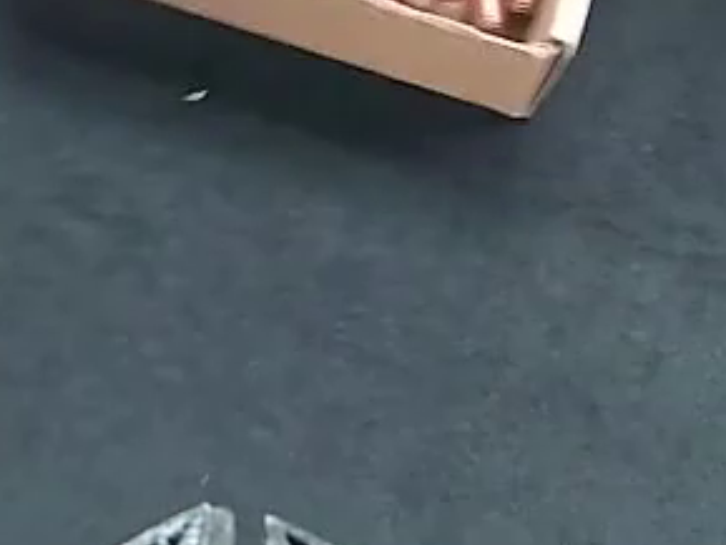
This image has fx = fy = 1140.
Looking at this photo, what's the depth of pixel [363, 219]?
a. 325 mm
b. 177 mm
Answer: a. 325 mm
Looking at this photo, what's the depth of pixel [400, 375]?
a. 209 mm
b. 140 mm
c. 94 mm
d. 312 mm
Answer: d. 312 mm
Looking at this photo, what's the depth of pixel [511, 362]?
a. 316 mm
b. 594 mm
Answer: a. 316 mm
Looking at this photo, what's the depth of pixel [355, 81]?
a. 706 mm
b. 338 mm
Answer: b. 338 mm
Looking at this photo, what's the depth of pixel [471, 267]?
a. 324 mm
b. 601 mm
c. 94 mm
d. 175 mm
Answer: a. 324 mm
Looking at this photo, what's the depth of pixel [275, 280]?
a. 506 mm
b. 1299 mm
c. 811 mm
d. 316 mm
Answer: d. 316 mm
